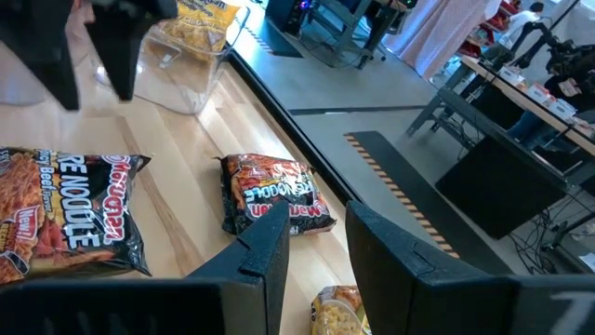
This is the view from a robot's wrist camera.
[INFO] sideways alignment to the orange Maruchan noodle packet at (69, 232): 17 centimeters to the left
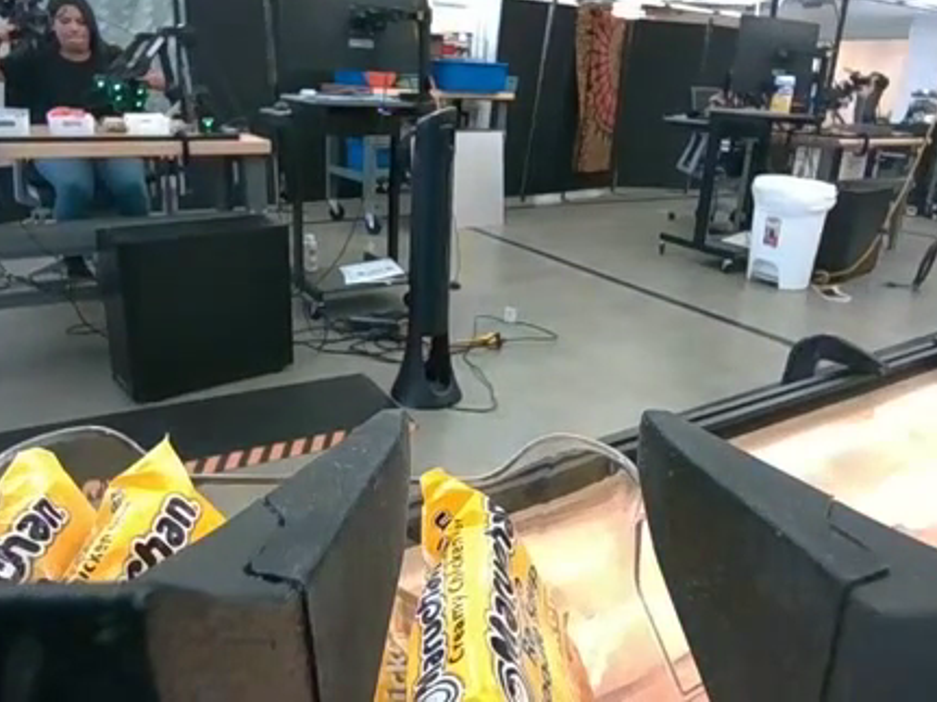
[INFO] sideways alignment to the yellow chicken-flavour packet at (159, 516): 12 centimeters to the left
